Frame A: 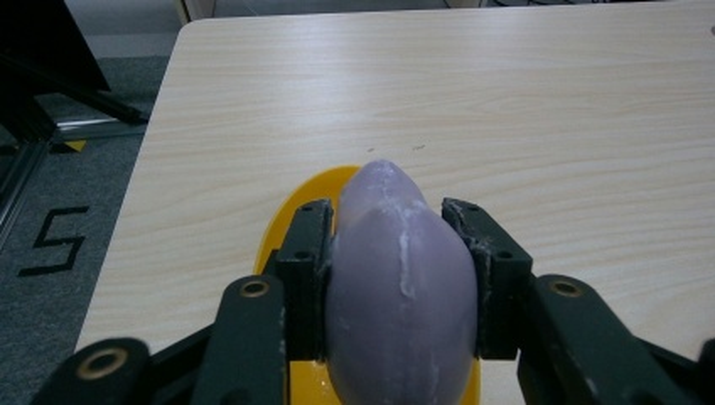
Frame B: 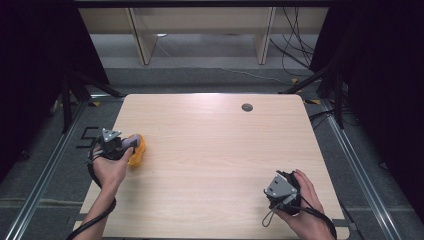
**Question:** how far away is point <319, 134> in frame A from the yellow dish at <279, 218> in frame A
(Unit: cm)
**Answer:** 13.2cm

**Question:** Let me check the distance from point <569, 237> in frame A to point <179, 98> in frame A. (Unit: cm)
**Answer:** 29.1cm

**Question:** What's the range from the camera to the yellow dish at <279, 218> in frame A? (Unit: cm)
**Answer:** 14.3cm

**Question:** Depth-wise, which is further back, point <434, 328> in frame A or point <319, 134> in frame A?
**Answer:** point <319, 134> in frame A

